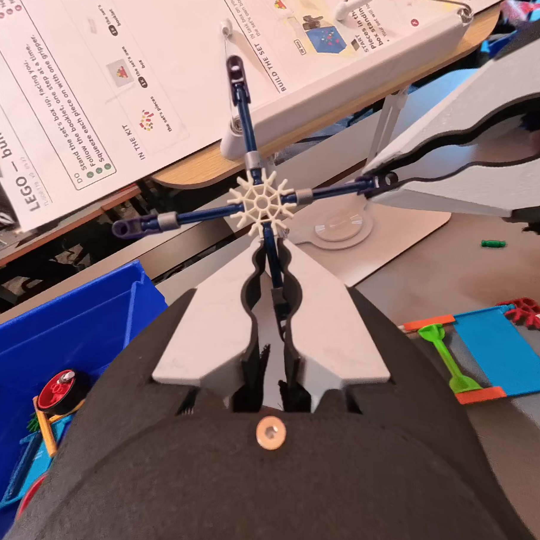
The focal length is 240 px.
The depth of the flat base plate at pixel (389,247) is 273 mm.
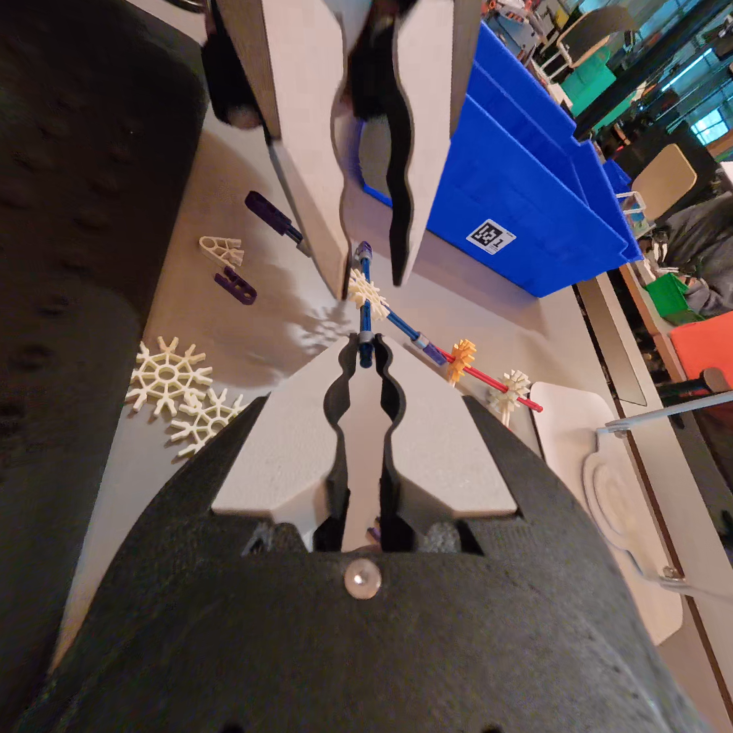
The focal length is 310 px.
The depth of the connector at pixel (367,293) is 182 mm.
